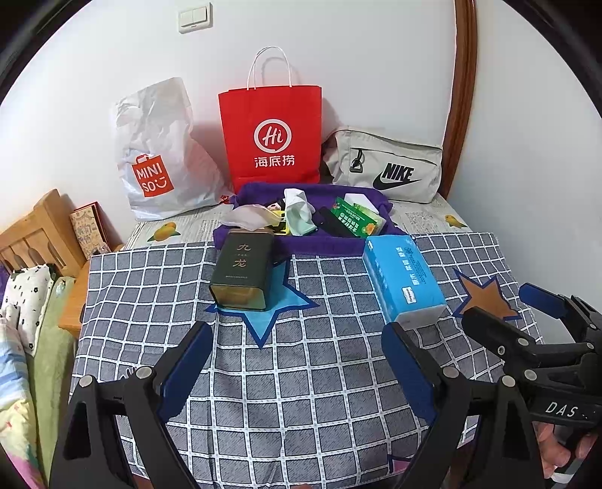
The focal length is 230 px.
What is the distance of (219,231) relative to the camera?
0.389 meters

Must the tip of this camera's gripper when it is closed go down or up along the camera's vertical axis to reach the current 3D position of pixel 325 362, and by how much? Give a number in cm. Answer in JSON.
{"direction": "down", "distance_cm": 9.8}

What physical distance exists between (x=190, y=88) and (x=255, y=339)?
62.4 cm

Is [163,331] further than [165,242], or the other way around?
[165,242]

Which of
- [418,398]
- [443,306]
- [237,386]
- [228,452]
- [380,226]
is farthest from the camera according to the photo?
[380,226]

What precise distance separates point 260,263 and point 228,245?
0.066 metres

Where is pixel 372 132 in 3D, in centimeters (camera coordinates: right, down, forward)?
(18.9, -32.5, 49.6)

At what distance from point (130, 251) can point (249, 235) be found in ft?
0.890

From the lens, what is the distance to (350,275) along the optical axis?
0.392m

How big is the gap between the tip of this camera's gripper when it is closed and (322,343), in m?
0.190

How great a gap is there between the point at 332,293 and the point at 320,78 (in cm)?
55.2

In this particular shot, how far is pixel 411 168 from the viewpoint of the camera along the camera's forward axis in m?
0.518

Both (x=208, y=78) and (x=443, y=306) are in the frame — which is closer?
(x=443, y=306)

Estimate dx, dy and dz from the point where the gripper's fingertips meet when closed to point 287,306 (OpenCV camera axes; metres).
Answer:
(-0.014, 0.034, 0.214)

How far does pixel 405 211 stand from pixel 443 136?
0.412m

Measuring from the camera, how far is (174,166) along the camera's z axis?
1.314 ft

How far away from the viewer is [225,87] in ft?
1.504

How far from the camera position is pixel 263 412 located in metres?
0.235

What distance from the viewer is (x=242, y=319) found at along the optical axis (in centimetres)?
33.1

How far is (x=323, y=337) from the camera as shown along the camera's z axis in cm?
30.6

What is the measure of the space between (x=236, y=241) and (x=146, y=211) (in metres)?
0.325

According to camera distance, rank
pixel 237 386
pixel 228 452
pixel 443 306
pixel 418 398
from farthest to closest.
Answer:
pixel 443 306 > pixel 237 386 > pixel 228 452 > pixel 418 398

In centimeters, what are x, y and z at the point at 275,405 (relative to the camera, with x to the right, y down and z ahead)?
(-2.7, 17.6, 24.3)

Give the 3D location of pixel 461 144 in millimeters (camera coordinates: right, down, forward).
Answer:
(569, -405, 572)

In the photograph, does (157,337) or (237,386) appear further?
(157,337)

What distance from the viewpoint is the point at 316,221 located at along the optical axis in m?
0.486

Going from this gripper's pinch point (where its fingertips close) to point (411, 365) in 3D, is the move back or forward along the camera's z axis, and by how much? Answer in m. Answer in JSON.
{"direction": "back", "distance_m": 0.053}
